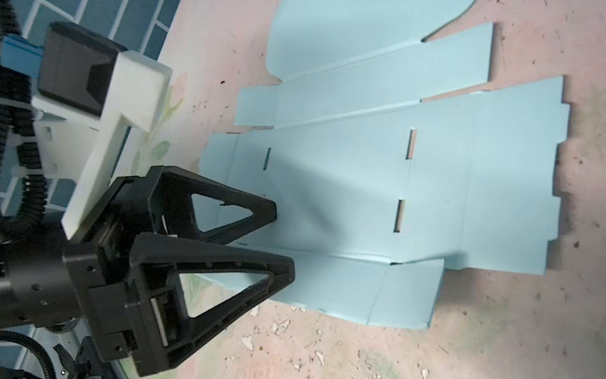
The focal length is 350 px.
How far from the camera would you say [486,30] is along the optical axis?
20.9cm

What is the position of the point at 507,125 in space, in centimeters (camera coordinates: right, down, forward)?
(11.3, -3.3, 18.1)

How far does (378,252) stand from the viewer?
216mm

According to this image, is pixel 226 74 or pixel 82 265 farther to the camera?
pixel 226 74

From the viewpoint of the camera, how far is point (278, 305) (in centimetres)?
26.6

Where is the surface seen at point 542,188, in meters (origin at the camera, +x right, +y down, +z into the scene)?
(0.120, -0.001, 0.158)

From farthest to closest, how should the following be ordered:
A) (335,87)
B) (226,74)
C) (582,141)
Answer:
1. (226,74)
2. (335,87)
3. (582,141)

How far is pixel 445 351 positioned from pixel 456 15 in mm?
199

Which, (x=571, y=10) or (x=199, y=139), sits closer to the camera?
(x=571, y=10)

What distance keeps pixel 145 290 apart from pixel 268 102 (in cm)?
22.4

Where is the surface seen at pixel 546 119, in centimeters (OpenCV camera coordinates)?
(12.7, -3.5, 16.7)

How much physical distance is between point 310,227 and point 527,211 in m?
0.151

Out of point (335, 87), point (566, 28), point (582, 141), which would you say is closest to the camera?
point (582, 141)

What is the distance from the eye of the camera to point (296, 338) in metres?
0.244

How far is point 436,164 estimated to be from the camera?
20.5cm

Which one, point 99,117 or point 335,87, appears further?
point 335,87

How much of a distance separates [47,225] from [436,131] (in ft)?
0.720

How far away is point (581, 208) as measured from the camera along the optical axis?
14.3 cm

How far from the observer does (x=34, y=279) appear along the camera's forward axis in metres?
0.198

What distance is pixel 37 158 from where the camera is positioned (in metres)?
0.201

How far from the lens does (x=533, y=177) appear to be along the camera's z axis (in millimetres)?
162

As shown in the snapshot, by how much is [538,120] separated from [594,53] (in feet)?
0.129

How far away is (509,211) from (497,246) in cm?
1.9
